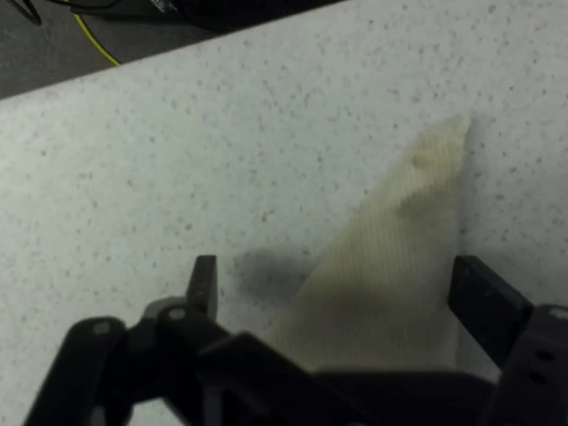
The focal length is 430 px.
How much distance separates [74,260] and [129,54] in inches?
38.24

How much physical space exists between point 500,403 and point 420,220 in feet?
0.34

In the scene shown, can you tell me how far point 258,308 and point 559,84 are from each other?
0.486 ft

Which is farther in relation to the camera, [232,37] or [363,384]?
[232,37]

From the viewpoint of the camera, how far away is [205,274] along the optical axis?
0.450 feet

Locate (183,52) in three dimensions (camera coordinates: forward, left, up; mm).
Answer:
(169, 40, 64)

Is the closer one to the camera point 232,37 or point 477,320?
point 477,320

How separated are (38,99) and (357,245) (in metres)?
0.14

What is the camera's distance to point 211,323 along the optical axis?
0.362 feet

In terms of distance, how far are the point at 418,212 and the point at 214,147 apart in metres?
0.09

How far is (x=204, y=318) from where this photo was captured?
4.44 inches

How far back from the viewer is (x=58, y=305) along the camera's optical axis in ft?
0.59

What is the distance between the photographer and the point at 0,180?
0.17 metres

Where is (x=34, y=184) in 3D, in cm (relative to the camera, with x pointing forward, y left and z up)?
(17.2, 10.4, 1.2)

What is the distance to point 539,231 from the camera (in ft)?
0.61

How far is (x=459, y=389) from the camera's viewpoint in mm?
93

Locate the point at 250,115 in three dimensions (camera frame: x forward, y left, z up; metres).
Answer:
(0.174, 0.014, 0.039)

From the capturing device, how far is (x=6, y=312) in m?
0.18

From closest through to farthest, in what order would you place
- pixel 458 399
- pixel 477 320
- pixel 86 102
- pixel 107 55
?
pixel 458 399, pixel 477 320, pixel 86 102, pixel 107 55

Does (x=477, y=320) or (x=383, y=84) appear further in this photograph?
(x=383, y=84)

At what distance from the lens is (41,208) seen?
0.570ft

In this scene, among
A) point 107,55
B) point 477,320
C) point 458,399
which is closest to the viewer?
point 458,399

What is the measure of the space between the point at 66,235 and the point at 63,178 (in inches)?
0.94
